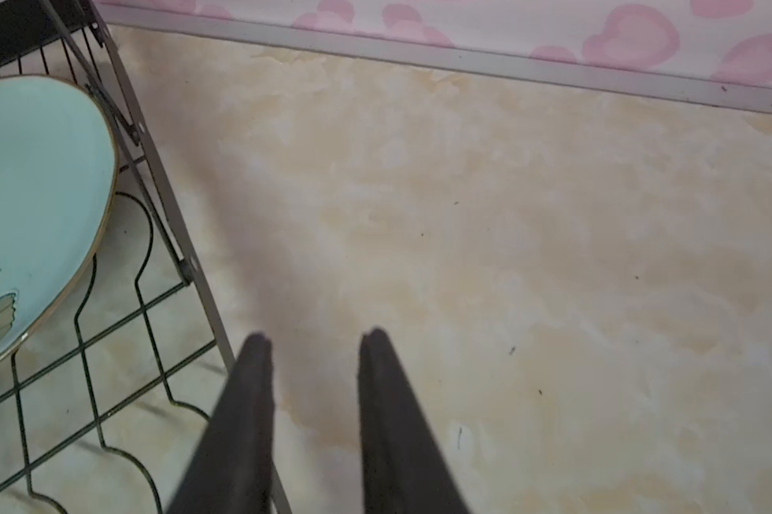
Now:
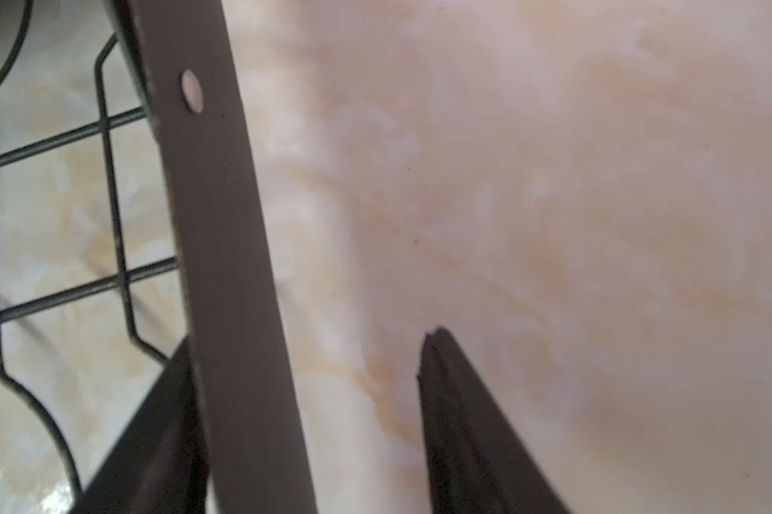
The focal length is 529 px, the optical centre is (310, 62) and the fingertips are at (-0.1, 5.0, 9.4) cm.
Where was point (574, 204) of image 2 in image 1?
[358, 292]
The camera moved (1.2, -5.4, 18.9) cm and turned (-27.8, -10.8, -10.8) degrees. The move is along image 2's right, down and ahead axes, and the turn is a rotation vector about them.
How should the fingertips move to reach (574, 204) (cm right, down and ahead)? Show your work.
In image 1: (358, 292)
Lens distortion: small, but non-square pixels can throw off triangulation
Depth ≈ 13.1 cm
Right of the camera ≈ 6.6 cm
Down from the camera ≈ 3.3 cm
Offset = (right, down, depth) - fingertips = (6.6, 3.3, 13.1) - (-0.1, 5.0, 9.4) = (6.7, -1.7, 3.7) cm
Between the fingers? no
